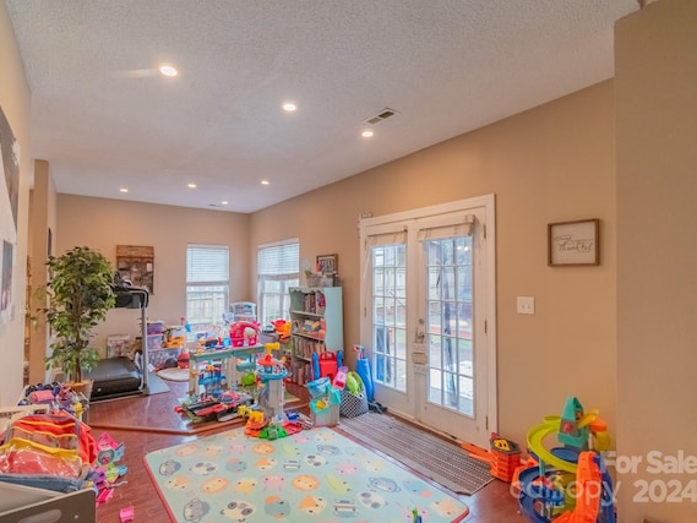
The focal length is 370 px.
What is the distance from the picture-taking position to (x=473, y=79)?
8.10 feet

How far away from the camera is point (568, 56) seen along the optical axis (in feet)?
7.38

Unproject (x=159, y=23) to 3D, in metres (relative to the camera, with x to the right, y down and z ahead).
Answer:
(-0.98, -1.23, 1.87)

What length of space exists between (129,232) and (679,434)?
279 inches

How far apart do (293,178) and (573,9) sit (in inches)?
140

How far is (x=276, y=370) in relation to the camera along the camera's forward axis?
12.2ft

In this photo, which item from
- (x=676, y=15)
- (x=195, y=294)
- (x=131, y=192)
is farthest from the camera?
(x=195, y=294)

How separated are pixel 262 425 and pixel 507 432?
2172 mm

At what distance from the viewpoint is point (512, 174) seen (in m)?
3.05

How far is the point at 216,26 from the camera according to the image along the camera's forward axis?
6.22 feet

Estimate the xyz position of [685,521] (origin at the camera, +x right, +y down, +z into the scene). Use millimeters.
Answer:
(1511, 1169, 1722)

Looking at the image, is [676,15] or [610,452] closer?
[676,15]

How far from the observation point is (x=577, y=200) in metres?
2.66

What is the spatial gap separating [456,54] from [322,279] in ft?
10.8

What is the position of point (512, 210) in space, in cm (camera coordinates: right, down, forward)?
(133, -42, 305)

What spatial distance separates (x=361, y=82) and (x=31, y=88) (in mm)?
2306

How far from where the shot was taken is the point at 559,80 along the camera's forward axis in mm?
2511

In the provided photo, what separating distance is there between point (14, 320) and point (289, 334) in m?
3.61

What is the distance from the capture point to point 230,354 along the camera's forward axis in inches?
170

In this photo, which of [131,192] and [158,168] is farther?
[131,192]

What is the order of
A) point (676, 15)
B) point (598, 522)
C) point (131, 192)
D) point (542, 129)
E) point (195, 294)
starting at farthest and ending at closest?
point (195, 294), point (131, 192), point (542, 129), point (598, 522), point (676, 15)

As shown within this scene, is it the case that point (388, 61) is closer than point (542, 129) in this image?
Yes

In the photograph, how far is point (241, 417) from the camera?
3842mm
